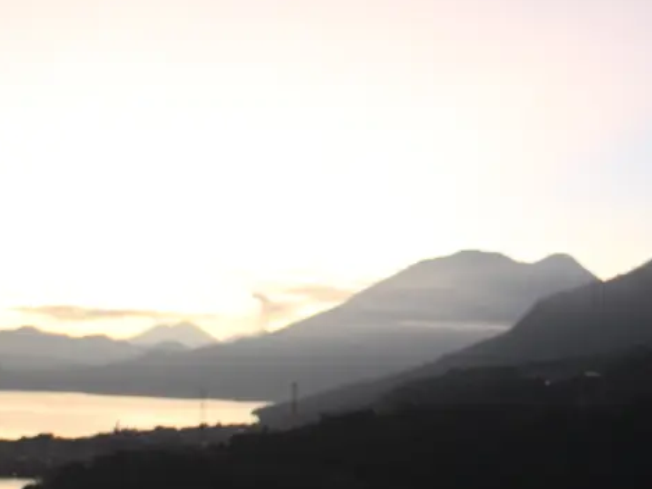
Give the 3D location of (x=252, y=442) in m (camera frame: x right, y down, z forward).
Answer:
(-4.55, 12.60, 76.62)

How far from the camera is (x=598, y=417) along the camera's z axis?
7175cm

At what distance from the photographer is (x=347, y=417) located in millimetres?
77122

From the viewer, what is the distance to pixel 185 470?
2899 inches

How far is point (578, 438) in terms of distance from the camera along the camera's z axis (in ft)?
234

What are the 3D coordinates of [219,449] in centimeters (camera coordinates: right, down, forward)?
(-668, 1310, 7725)

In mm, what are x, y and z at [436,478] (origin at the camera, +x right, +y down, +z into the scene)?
(6596, 14053, 70638)

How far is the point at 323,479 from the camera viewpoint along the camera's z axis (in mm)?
72503

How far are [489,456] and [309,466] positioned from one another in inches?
435

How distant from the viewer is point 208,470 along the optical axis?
74.7m

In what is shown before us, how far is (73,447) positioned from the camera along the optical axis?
263 ft

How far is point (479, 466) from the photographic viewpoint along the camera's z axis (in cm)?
7137

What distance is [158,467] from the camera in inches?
2874
